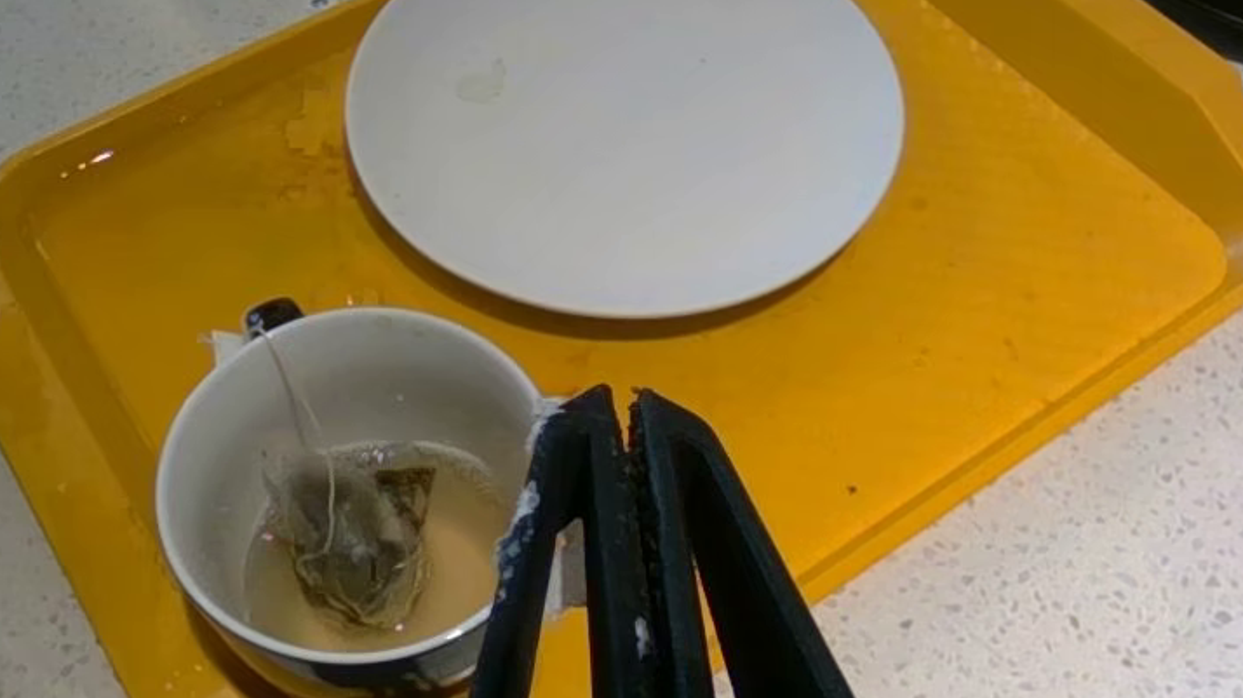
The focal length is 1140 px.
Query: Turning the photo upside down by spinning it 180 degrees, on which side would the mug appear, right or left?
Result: Right.
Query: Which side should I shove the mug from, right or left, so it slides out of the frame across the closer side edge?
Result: Right.
